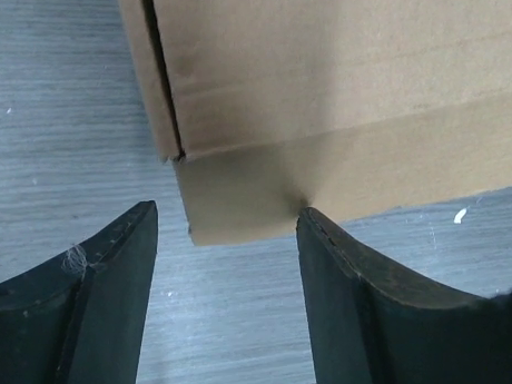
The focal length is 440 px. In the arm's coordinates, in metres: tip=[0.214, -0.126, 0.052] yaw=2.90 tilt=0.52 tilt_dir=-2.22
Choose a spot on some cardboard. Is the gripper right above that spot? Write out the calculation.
Cardboard: pixel (354, 53)
Where the gripper would land: (223, 208)
Error right in the picture ≈ 0.030 m
Error up in the picture ≈ 0.056 m
Picture right, in the arm's axes = (cos(yaw), sin(yaw)) = (cos(2.90), sin(2.90)) = (-0.971, 0.239)
Picture up, in the arm's axes = (-sin(yaw), cos(yaw)) = (-0.239, -0.971)
Move = error right × picture right + error up × picture up = 0.030 × (-0.971, 0.239) + 0.056 × (-0.239, -0.971) = (-0.043, -0.047) m
New position = tip + move = (0.214, -0.126) + (-0.043, -0.047) = (0.171, -0.173) m
Length of the move = √((-0.043)² + (-0.047)²) = 0.064 m
Lined up (within 0.02 m)? 0.064 ≥ 0.02, so no
